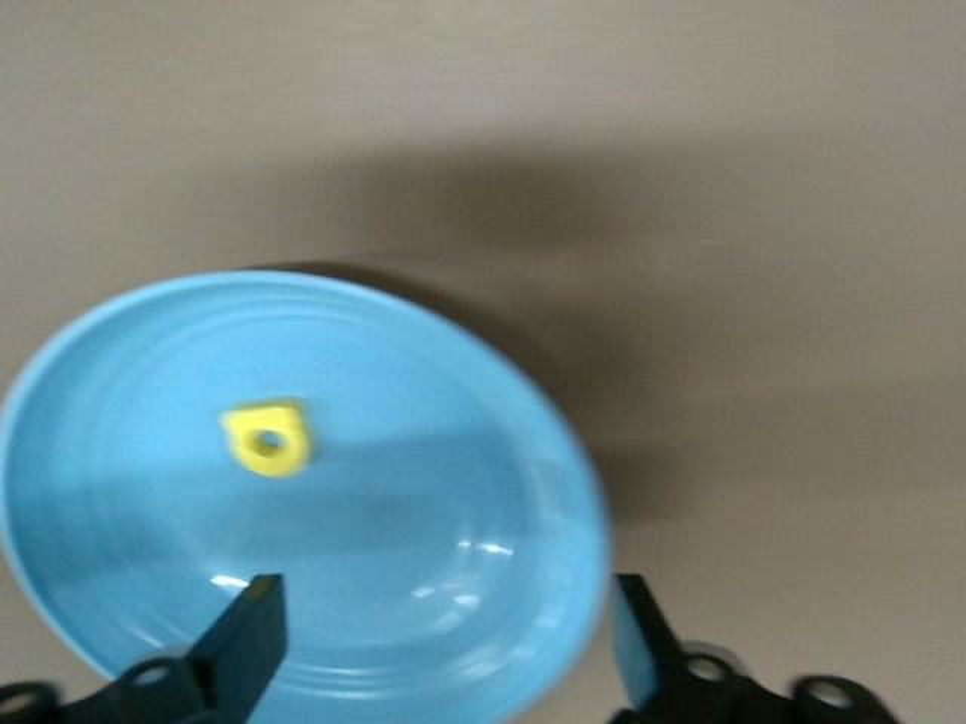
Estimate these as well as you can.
1. How far is the blue plate at pixel (438,539) beyond where the jaws currently end, along the gripper axis?
48 mm
